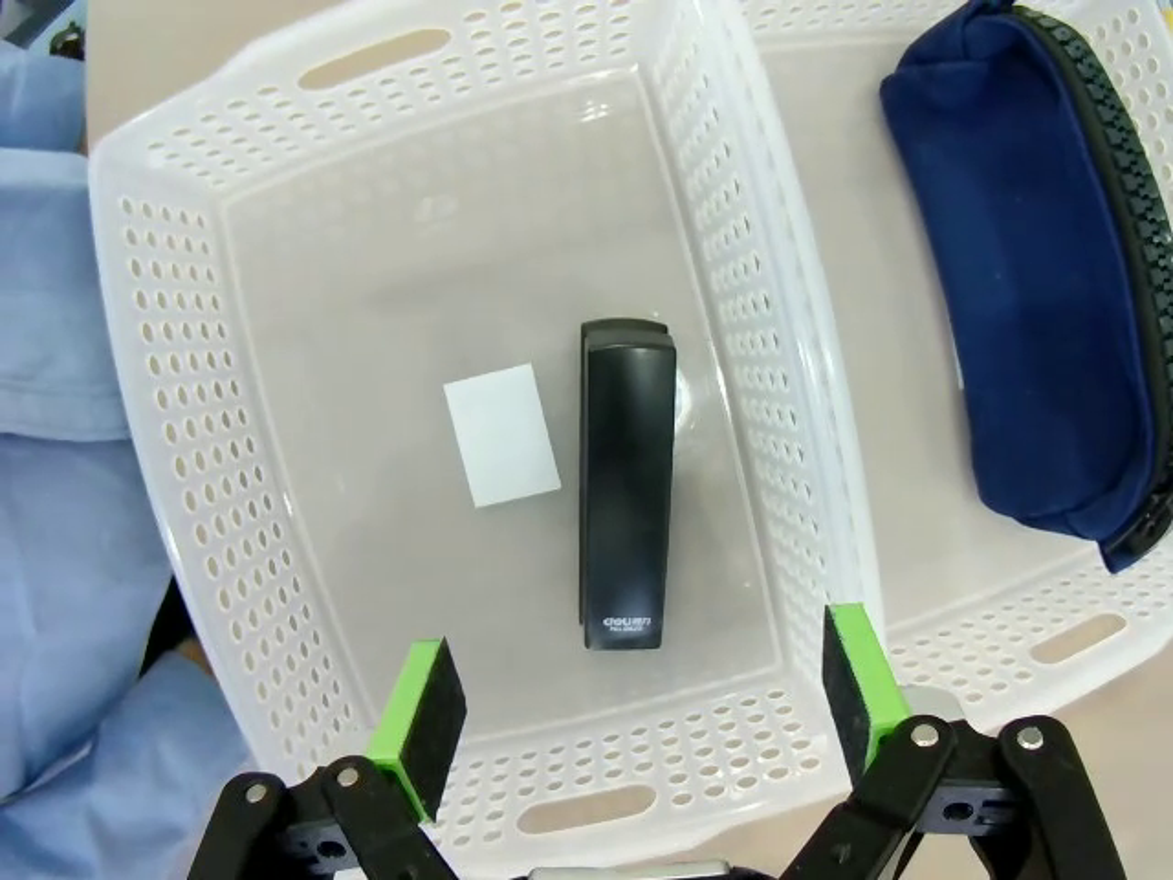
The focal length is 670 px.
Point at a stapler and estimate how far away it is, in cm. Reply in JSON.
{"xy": [627, 488], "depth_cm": 21.5}
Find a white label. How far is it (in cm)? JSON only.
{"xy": [501, 435], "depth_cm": 25.6}
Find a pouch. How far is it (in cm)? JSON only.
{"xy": [1034, 274], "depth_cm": 20.1}
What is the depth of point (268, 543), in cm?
23.3
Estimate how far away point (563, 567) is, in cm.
26.4
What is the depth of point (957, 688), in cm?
22.0
